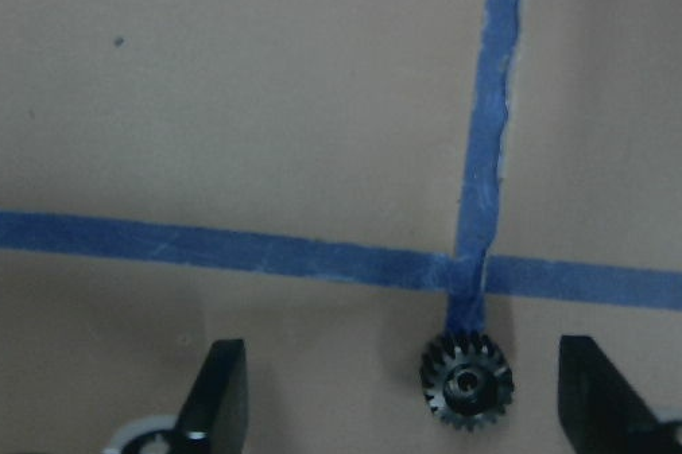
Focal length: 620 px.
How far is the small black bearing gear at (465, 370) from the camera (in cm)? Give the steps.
Physical size ≈ 2.3 cm
Edges: (464, 335), (469, 430)
Size in pixels = √((469 − 464)² + (430 − 335)²) = 95 px
Depth = focal length × physical size / size in pixels = 620 × 2.3 / 95 = 15.0 cm
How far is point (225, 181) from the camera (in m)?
0.16
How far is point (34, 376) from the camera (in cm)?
16.0
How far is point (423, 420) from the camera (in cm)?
16.2
